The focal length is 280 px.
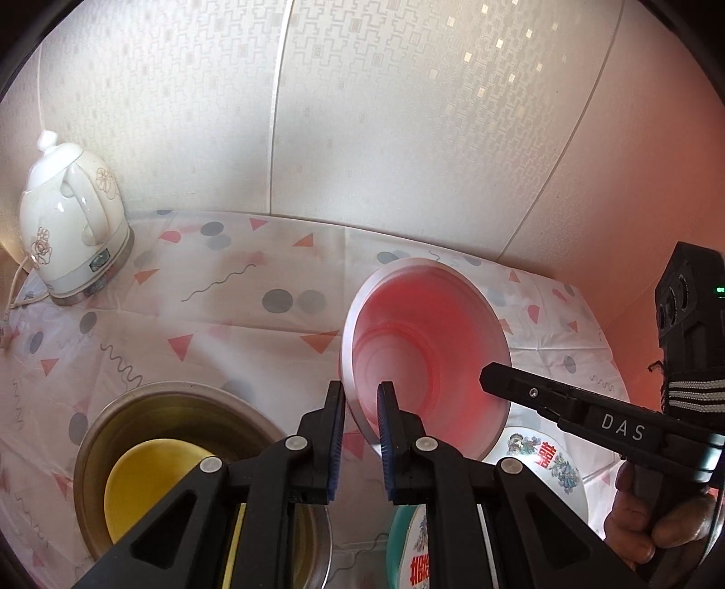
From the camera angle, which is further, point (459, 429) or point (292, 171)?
point (292, 171)

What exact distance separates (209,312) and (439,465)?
0.801ft

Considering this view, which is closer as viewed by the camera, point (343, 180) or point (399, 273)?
point (399, 273)

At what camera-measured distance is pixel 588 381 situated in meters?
0.292

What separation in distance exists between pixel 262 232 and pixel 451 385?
0.279m

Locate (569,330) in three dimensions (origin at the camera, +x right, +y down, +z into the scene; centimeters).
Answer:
(32.5, 2.1, 34.6)

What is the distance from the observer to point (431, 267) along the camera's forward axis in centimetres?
15.3

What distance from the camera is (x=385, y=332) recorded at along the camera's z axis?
0.178 meters

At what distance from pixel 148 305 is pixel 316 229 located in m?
0.223

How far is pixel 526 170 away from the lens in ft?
1.016

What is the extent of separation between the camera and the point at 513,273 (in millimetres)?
392

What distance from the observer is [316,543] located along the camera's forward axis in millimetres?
115

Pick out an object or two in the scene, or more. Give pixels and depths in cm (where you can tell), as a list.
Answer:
- pink translucent bowl (426, 344): 18.8 cm
- metal pot (150, 407): 13.8 cm
- teal-rimmed plate (403, 534)
- yellow bowl (150, 480)
- white patterned plate (543, 461): 17.9 cm
- white ceramic kettle (75, 222)

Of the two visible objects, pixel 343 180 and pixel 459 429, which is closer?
pixel 459 429

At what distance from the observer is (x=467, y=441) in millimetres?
148

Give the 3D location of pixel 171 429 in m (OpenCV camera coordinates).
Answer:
(-0.132, 0.078, 0.149)

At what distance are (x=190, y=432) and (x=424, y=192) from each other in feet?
1.230

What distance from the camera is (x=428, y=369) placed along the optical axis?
18.9 centimetres
